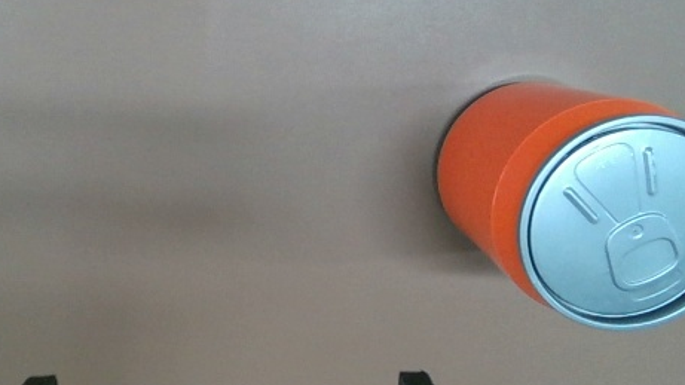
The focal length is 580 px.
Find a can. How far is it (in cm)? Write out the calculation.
Location: (599, 198)
Endpoints: (567, 316), (608, 95)
Apparent size = sqrt((608 - 567)^2 + (316 - 95)^2) = 225 px
True size: about 17.0 cm
Distance from the camera = focal length * true size / apparent size = 580 * 17.0 / 225 = 43.8 cm
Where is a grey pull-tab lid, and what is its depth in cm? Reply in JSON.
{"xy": [629, 214], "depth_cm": 41.6}
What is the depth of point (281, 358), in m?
0.68
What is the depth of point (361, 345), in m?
0.67
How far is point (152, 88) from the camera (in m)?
0.61
